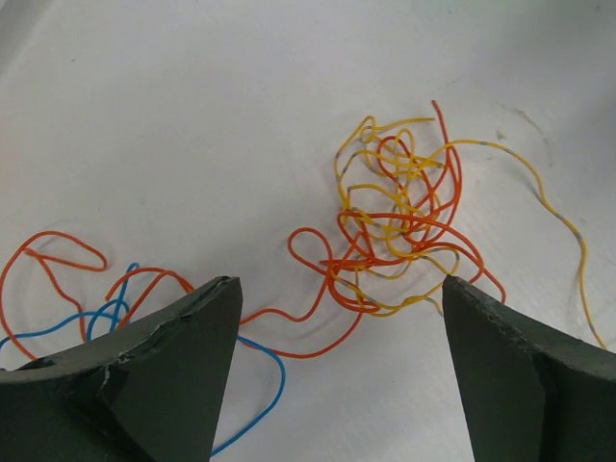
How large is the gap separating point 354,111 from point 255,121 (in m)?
0.051

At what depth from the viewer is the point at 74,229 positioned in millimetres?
223

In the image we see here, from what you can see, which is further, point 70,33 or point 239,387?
point 70,33

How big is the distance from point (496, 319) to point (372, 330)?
0.369 ft

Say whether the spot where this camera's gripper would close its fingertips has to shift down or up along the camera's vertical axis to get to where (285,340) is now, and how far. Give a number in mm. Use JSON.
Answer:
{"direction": "down", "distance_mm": 34}

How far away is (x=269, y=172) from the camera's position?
21.5cm

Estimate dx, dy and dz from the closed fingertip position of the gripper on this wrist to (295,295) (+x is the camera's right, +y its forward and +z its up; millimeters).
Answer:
(-18, 61, -12)

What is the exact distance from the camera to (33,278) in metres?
0.223

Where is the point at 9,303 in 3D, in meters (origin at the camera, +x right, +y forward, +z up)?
(-0.151, 0.224, -0.037)

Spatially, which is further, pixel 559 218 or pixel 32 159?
pixel 32 159

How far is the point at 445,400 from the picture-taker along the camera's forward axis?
0.655 ft

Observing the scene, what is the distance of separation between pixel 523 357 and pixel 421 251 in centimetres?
12.8

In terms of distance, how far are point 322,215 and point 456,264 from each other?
0.233ft

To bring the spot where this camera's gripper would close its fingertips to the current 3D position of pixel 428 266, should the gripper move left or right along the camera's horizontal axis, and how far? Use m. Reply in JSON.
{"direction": "right", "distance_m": 0.049}

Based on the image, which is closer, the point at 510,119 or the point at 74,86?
the point at 510,119

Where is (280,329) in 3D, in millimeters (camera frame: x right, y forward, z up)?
(-13, 210, -49)

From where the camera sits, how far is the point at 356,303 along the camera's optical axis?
0.678ft

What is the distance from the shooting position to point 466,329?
11.7 cm

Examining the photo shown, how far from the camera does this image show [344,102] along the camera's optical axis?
21.4cm

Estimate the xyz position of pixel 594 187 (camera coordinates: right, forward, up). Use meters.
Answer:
(0.145, 0.198, 0.022)

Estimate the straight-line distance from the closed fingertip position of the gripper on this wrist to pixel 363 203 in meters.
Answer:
0.071

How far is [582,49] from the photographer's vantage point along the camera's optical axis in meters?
0.203

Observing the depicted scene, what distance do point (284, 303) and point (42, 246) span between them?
0.418ft

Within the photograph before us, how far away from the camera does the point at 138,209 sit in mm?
220

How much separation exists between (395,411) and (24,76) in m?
0.257
